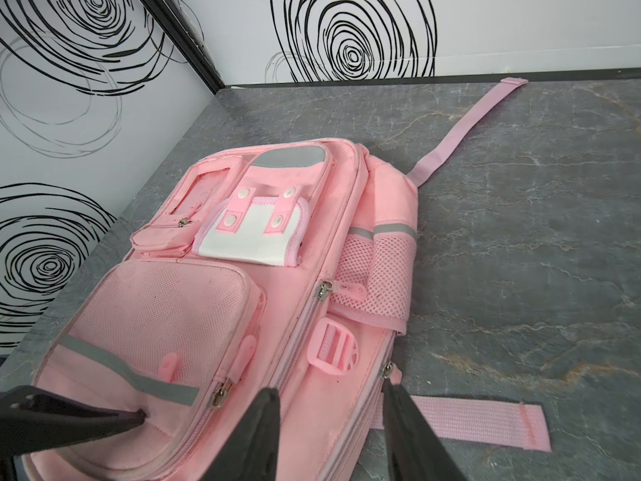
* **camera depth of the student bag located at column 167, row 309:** 24 centimetres
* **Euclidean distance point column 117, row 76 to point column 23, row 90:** 16 centimetres
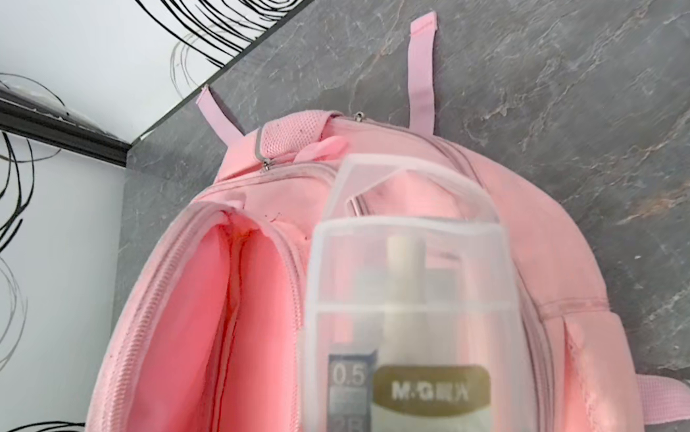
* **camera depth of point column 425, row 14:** 39 centimetres
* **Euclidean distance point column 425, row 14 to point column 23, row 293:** 65 centimetres
